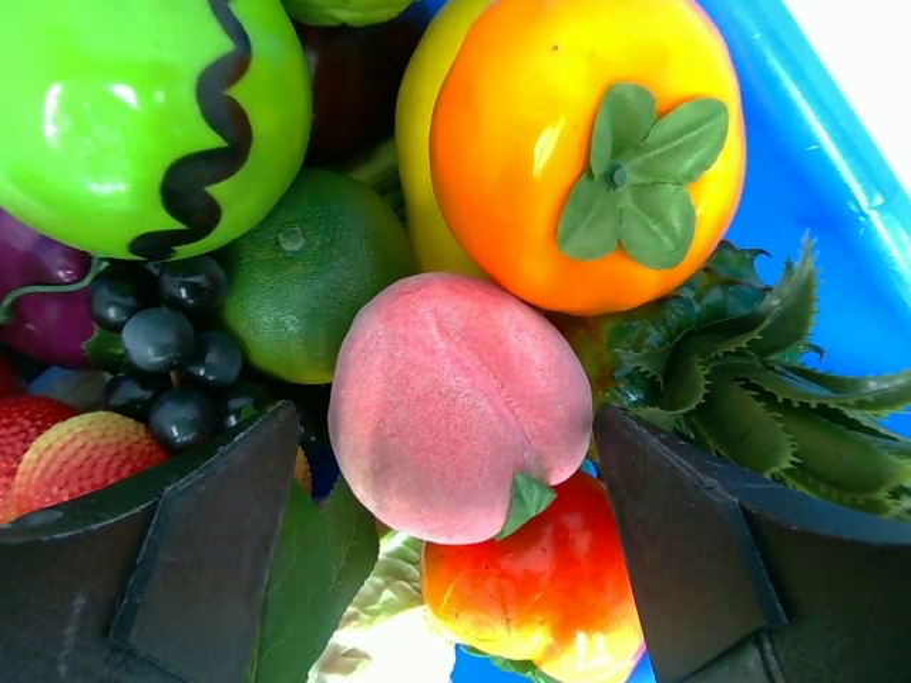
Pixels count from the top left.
Relative to the point where the closed fingertips meet, find the position of the orange persimmon along the camera axes x forward, y right, z up. Give the answer in inches.
Answer:
[-1.2, 1.2, 2.5]
If the gripper's fingertips are the origin and the axes are the camera's (x forward, y right, z up), what are the fuzzy pink peach's coordinates in inches?
Answer:
[-0.6, 0.1, 0.2]
